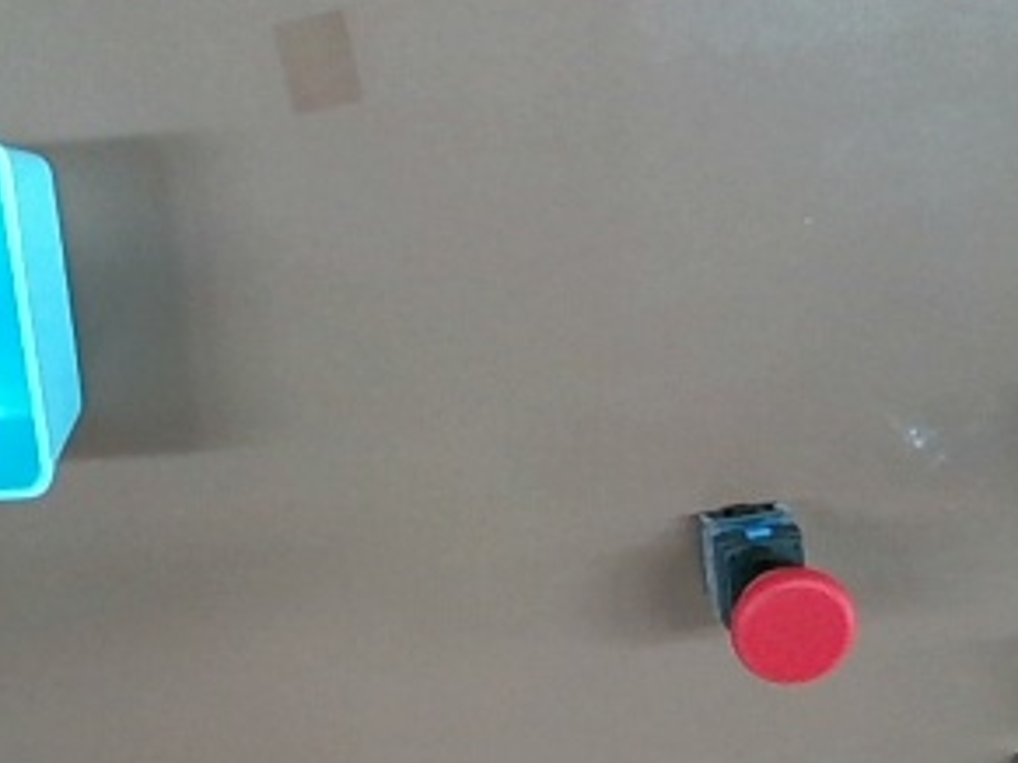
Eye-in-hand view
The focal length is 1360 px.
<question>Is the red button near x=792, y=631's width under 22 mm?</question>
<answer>no</answer>
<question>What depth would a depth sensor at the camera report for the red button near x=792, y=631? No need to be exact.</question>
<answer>422 mm</answer>
